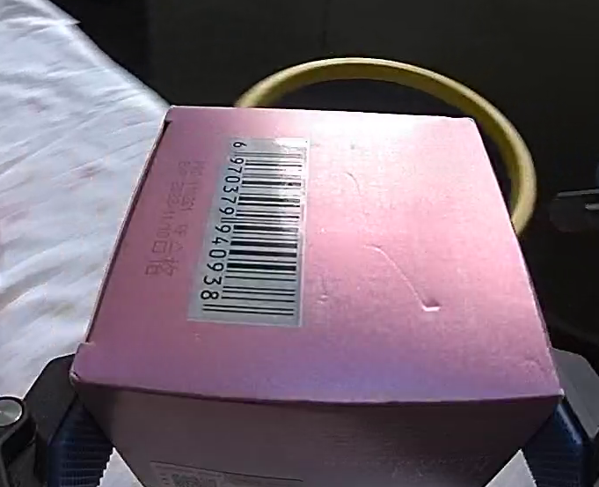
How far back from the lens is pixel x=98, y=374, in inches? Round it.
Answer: 3 in or so.
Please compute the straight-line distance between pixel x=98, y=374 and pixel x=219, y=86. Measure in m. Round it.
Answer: Approximately 1.01 m.
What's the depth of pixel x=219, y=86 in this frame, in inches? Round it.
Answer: Depth: 40 in.
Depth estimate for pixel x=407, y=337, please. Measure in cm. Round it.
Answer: That's 8 cm.
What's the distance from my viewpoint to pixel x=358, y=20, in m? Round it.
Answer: Pixel x=358, y=20 sits about 0.76 m away.
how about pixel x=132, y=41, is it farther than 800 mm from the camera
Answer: Yes
